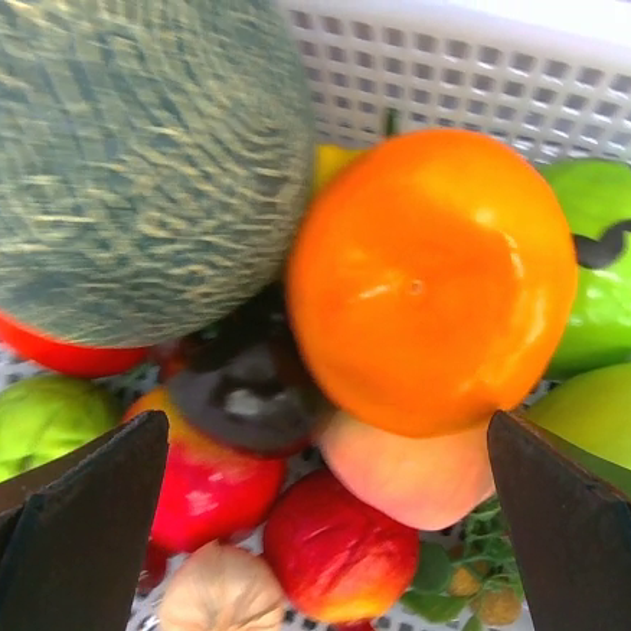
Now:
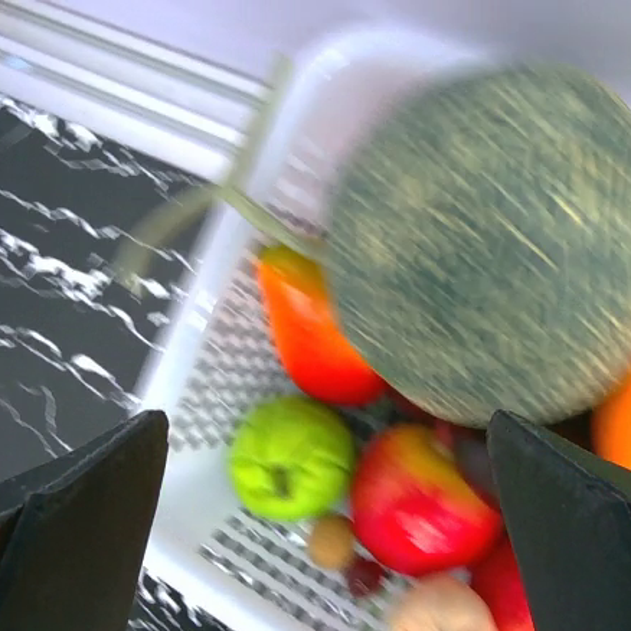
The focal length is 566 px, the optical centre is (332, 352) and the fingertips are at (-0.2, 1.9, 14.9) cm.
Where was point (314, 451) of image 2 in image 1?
[46, 433]
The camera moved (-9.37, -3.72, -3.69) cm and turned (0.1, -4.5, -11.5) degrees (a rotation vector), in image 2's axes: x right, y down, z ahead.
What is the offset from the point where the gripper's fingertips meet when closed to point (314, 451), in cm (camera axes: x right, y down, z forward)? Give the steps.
In image 1: (46, 433)
Lens distortion: small
Corrected for the turn = (46, 433) rotated by (-0.1, 4.5, 11.5) degrees = (90, 379)
Shift in x = 90 - 314 = -224 px
Pixels from centre = 90 - 332 = -242 px
Depth = (focal length · move right - pixels from centre · move ahead) / shift = (566 · (-9.37) - (-242) · (-3.69)) / (-224) = (-5303.42 - 892.98) / (-224) = -6196.4 / (-224) = 27.7 cm
Right of the camera = (x - centre x) · depth / focal length = (314 - 332) · 27.7 / 566 = -0.9 cm
Down from the camera = (y - centre y) · depth / focal length = (451 - 352) · 27.7 / 566 = 4.8 cm
Offset = (right, down, depth) - fingertips = (-0.9, 4.8, 27.7) - (-0.2, 1.9, 14.9) = (-0.7, 2.9, 12.8) cm
Between the fingers? no
